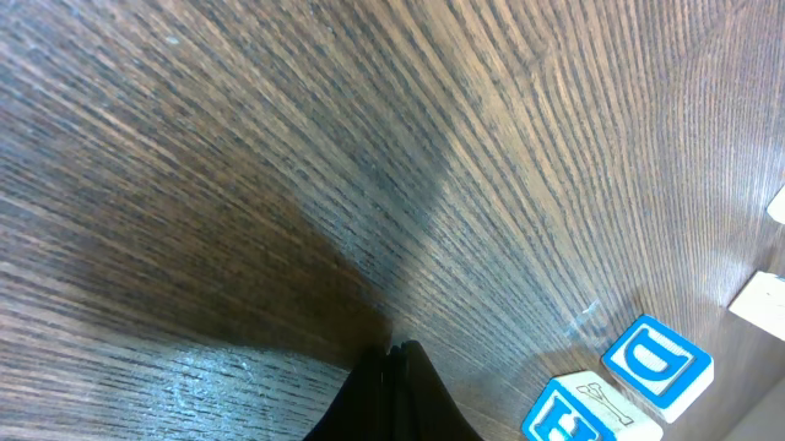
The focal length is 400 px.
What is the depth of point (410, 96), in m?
0.068
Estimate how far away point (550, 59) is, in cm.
8.0
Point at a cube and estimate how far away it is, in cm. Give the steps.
Location: (653, 359)
Opposite edges: (636, 394), (684, 338)
Apparent size = √((684 - 636)² + (394 - 338)²) = 74 px
True size ≈ 3.1 cm
Depth = focal length · true size / apparent size = 400 · 3.1 / 74 = 16.8 cm
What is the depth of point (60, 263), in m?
0.054
